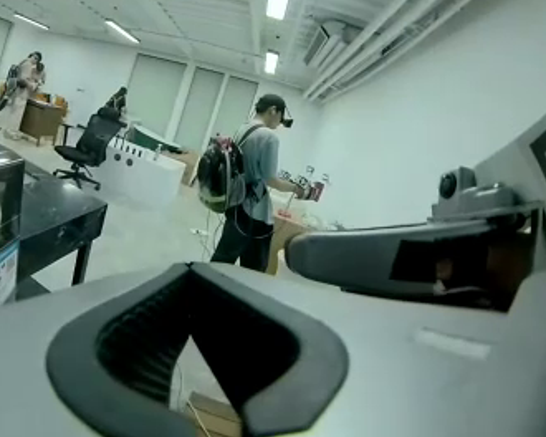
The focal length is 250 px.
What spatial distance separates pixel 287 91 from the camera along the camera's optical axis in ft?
14.50

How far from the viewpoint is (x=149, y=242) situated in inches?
89.85

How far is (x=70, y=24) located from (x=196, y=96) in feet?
9.41

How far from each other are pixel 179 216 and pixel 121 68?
10.103ft

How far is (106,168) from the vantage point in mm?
2728

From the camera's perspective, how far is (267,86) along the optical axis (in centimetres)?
430.2

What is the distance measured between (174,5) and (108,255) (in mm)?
3466

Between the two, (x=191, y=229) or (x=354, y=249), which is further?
(x=191, y=229)

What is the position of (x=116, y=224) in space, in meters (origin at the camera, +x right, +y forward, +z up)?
(-1.554, 2.253, -0.135)

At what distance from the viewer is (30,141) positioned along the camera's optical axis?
8.787ft

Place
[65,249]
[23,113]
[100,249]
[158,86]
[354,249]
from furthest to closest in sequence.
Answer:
[158,86] → [23,113] → [100,249] → [65,249] → [354,249]

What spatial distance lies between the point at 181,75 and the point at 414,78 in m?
3.74

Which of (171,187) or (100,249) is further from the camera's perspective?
(171,187)

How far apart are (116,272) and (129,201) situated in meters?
1.45

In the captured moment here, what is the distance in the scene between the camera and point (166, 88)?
12.551ft

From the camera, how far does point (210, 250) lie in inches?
106.26

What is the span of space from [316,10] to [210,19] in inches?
65.16

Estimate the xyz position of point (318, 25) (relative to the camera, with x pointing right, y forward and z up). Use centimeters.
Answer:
(72.6, 258.7, 228.8)

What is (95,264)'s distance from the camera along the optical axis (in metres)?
1.62

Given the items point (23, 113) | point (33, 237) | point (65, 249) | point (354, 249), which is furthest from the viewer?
point (23, 113)

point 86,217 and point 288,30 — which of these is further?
point 288,30

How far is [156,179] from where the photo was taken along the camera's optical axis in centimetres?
296.2

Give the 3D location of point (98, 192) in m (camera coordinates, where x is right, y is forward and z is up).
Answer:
(-2.143, 2.622, 0.218)
